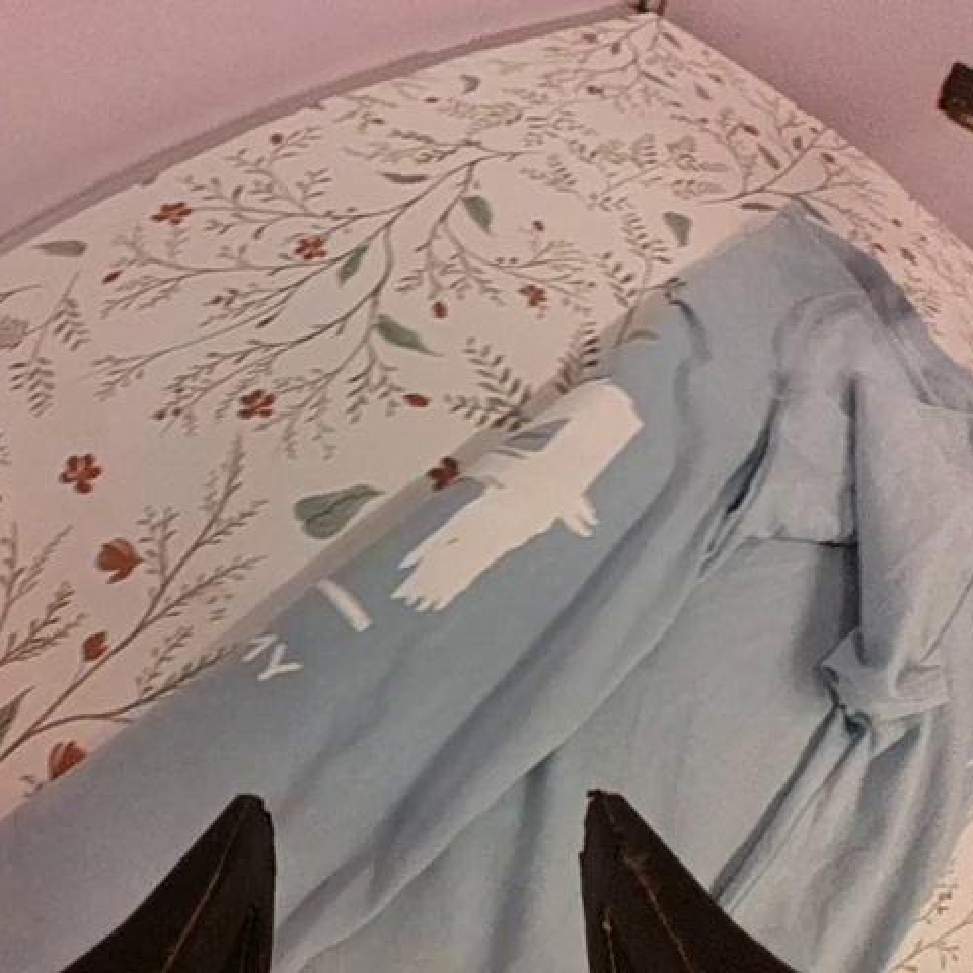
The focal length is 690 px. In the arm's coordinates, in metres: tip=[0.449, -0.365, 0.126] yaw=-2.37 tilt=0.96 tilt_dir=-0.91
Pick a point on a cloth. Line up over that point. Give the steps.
Cloth: at (787, 455)
Going straight down, the gripper lands at: (373, 826)
Gap right in the picture ≈ 0.169 m
Gap up in the picture ≈ 0.137 m
Picture right, in the arm's axes = (cos(yaw), sin(yaw)) = (cos(-2.37), sin(-2.37)) = (-0.717, -0.697)
Picture up, in the arm's axes = (-sin(yaw), cos(yaw)) = (0.697, -0.717)
Move = gap right × picture right + gap up × picture up = 0.169 × (-0.717, -0.697) + 0.137 × (0.697, -0.717) = (-0.026, -0.216) m
Target = tip + move = (0.449, -0.365) + (-0.026, -0.216) = (0.423, -0.581) m
Length of the move = √((-0.026)² + (-0.216)²) = 0.218 m
Lined up before the move (within 0.02 m)? 0.218 ≥ 0.02, so no
